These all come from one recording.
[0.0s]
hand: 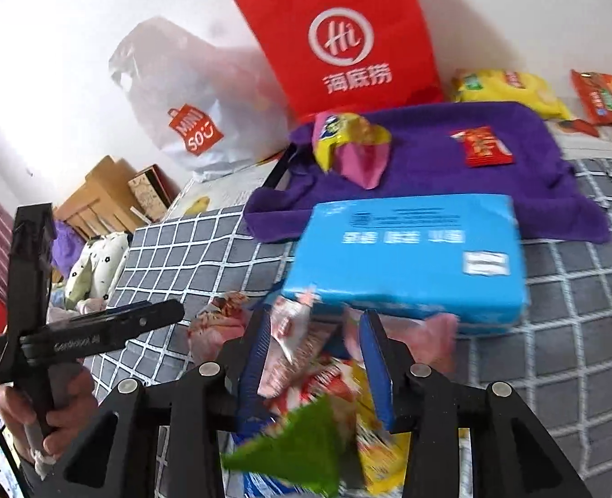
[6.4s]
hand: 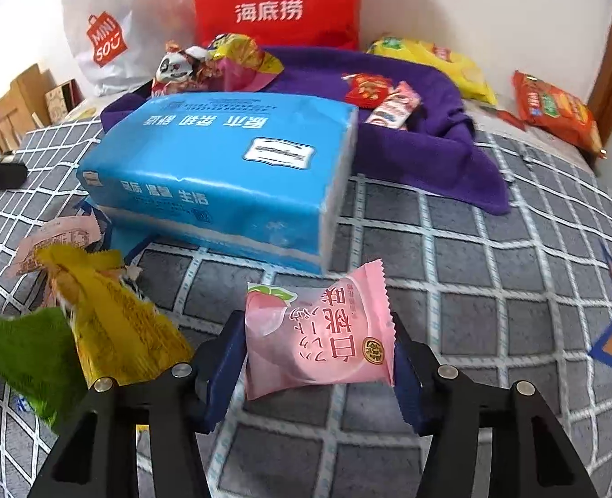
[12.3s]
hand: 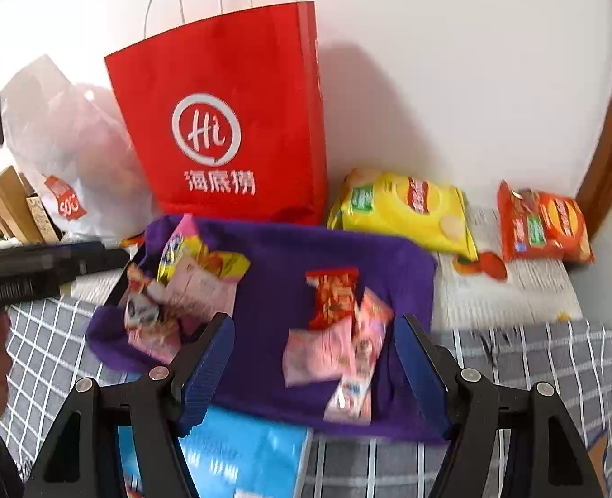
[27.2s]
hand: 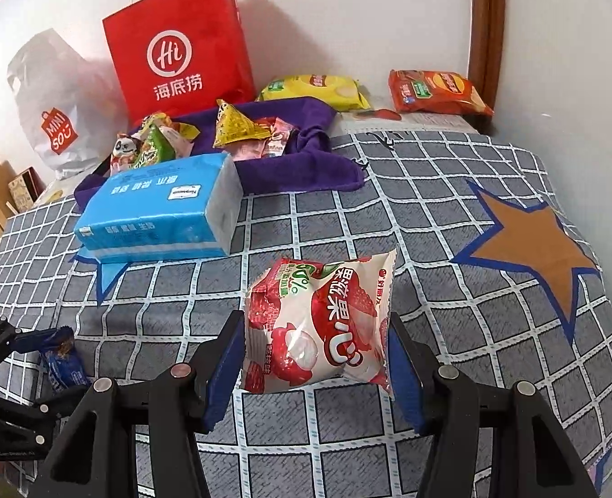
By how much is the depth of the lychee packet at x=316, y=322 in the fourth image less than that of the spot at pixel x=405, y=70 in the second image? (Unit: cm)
16.8
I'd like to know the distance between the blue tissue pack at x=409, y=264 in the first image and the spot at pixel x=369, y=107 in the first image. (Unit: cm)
29.1
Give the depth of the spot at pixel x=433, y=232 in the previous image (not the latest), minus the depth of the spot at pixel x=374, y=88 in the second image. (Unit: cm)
7.5
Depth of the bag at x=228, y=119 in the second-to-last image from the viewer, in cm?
24.2
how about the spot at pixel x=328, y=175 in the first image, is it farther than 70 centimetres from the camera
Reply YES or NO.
NO.
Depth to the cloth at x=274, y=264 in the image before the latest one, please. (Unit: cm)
32.3
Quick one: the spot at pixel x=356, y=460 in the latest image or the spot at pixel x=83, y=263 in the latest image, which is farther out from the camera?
spot at pixel x=83, y=263 in the latest image
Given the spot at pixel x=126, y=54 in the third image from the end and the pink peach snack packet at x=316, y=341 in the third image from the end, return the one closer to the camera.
pink peach snack packet at x=316, y=341 in the third image from the end
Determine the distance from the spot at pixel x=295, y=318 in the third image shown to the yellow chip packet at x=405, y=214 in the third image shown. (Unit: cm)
17.5
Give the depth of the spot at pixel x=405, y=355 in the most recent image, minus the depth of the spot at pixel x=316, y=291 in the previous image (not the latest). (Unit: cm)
-19.7
